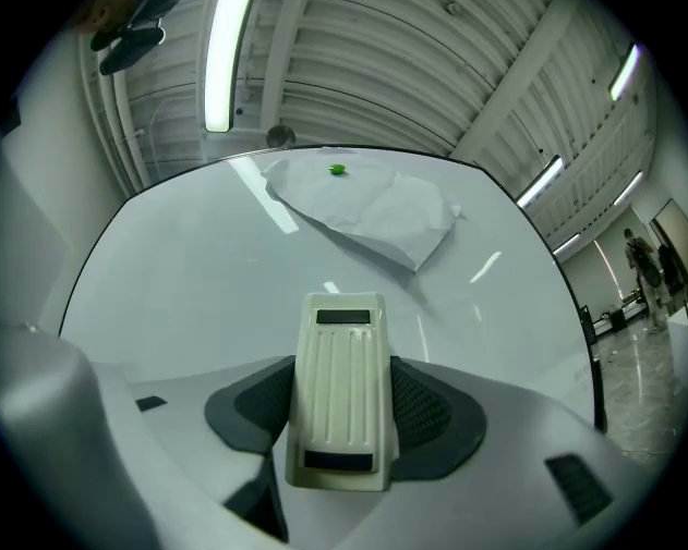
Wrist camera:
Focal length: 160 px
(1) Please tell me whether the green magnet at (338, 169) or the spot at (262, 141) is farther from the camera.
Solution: Probably the spot at (262, 141).
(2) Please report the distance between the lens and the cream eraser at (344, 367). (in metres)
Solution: Estimated at 0.084 m.
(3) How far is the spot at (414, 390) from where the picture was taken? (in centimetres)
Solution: Roughly 6.3 cm from the viewpoint.
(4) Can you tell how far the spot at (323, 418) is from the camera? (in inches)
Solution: It's roughly 2.6 in from the lens.
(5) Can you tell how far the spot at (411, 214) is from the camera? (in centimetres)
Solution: It's about 19.3 cm away.
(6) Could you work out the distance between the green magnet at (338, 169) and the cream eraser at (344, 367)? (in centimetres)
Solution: Around 28.3 cm.
